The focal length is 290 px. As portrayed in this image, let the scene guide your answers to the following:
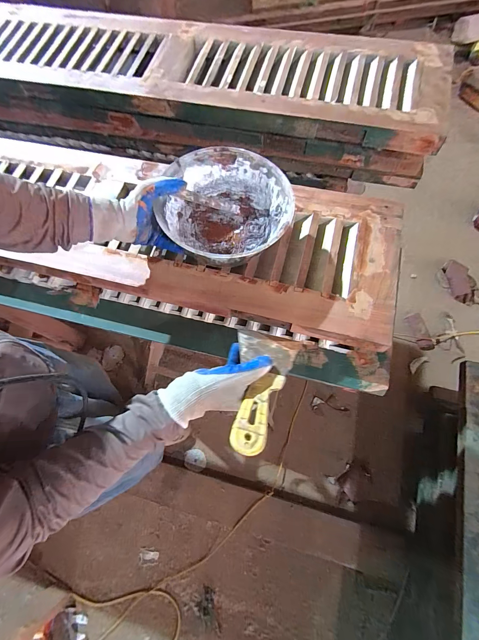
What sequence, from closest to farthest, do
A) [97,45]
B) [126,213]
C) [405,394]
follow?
[126,213] < [97,45] < [405,394]

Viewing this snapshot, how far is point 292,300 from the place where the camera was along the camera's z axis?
473 mm

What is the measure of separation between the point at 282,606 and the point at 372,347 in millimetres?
1059

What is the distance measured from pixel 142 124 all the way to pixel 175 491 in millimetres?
1172

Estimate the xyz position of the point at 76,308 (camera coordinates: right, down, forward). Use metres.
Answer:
(-0.305, -0.018, 0.529)

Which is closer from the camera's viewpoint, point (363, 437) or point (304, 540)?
point (304, 540)

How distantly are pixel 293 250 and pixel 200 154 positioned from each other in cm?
21.9

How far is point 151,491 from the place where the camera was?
1.034 metres

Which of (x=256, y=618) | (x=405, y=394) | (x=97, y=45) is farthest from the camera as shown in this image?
(x=405, y=394)

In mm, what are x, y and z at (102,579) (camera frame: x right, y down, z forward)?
(-507, 964, 963)

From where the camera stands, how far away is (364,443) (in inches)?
44.73

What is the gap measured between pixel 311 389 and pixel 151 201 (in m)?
1.020

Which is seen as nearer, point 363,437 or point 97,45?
point 97,45

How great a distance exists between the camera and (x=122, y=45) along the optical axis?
0.792 meters

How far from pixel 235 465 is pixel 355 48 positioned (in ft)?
4.259

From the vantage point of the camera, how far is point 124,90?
0.674 m

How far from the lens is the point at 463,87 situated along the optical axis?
2017 millimetres

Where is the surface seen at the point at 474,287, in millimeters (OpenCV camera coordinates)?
(1135, -144, 1446)

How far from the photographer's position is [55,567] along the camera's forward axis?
97.1 cm

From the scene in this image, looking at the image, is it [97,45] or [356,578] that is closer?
[97,45]

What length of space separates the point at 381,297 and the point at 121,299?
45.2 centimetres

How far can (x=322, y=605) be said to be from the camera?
0.915m

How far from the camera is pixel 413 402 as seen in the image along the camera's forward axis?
113.5 cm
